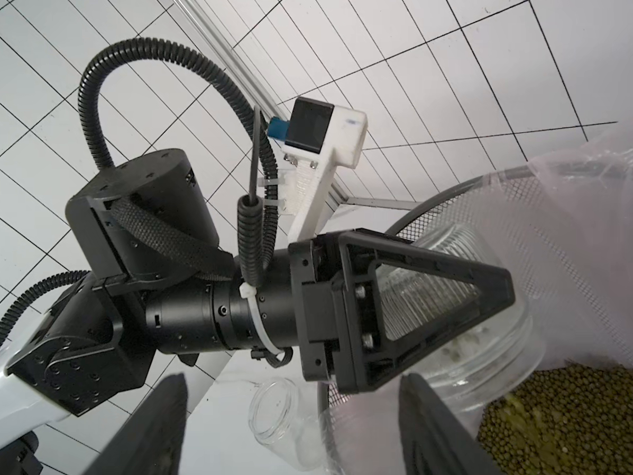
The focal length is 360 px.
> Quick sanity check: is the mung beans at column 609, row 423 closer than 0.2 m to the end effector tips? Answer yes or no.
No.
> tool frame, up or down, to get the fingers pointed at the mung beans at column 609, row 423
Down.
